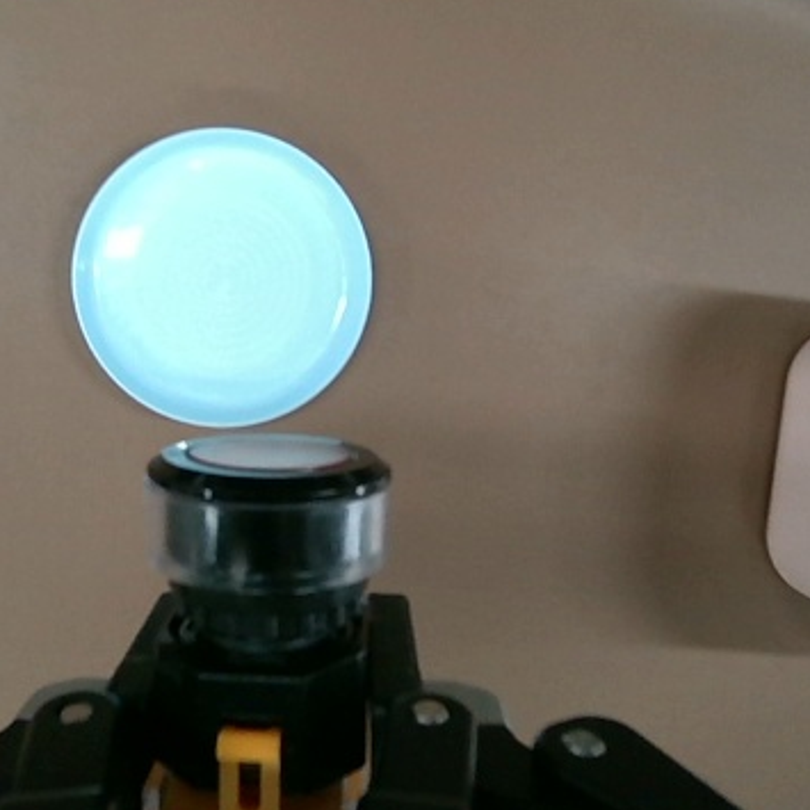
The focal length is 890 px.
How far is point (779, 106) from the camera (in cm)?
63.2
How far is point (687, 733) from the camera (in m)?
0.638
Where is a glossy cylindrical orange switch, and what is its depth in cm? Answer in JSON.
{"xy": [268, 537], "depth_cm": 12.5}
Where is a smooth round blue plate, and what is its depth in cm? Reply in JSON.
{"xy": [222, 274], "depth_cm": 56.5}
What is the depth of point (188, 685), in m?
0.126
